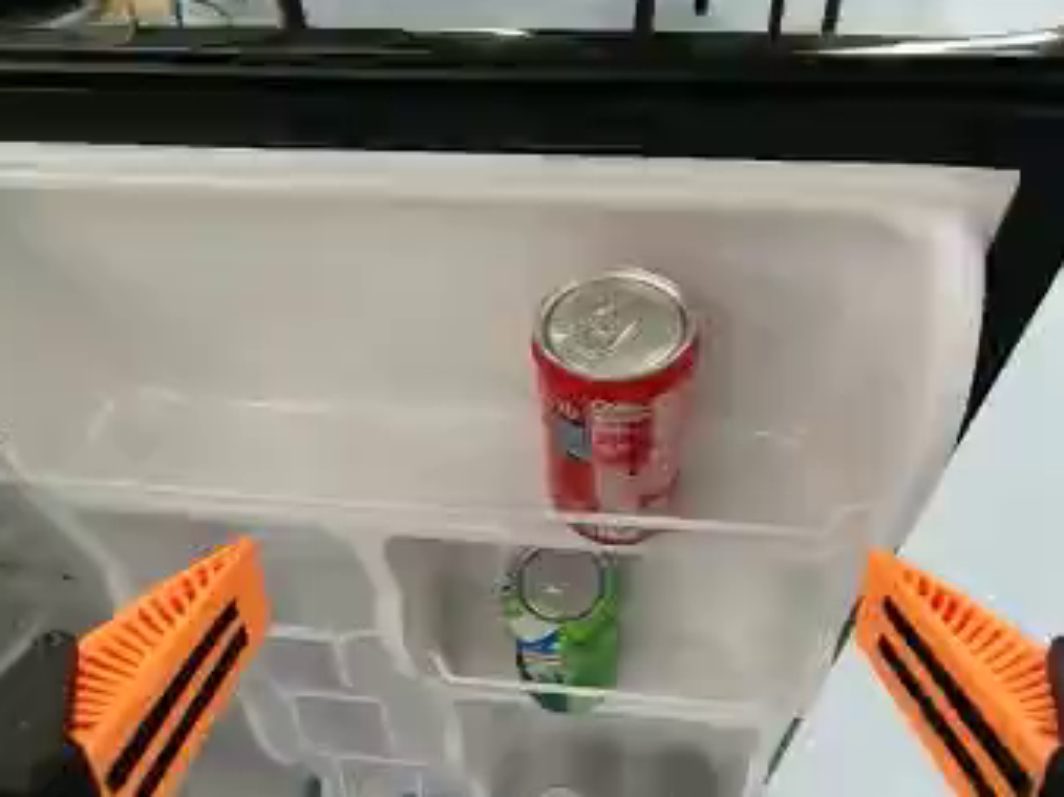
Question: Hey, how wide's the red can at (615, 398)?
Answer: about 0.048 m

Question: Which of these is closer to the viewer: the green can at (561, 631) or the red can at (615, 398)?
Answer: the red can

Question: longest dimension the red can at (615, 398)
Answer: about 0.087 m

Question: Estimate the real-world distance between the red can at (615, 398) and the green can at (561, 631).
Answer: about 0.183 m

